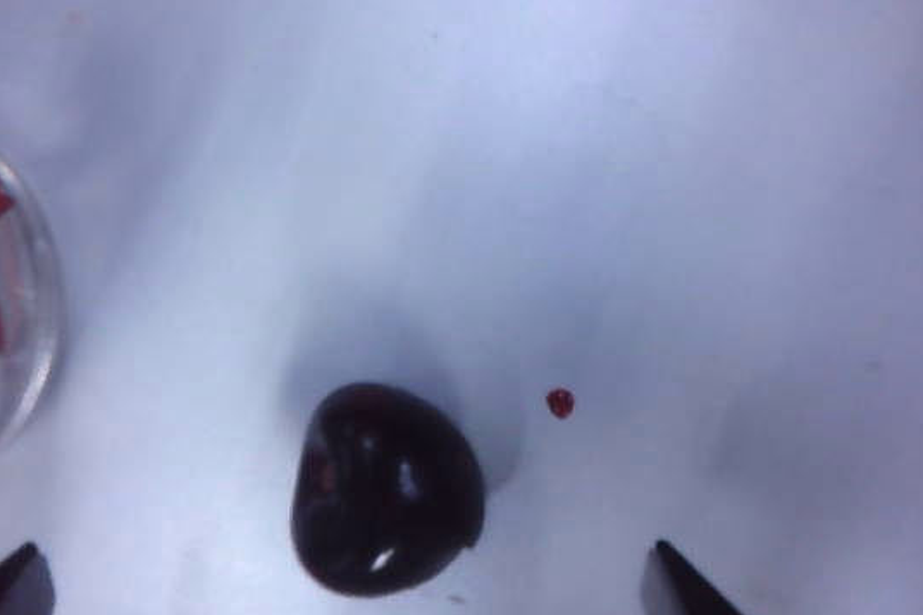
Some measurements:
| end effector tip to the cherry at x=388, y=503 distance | 0.016 m |
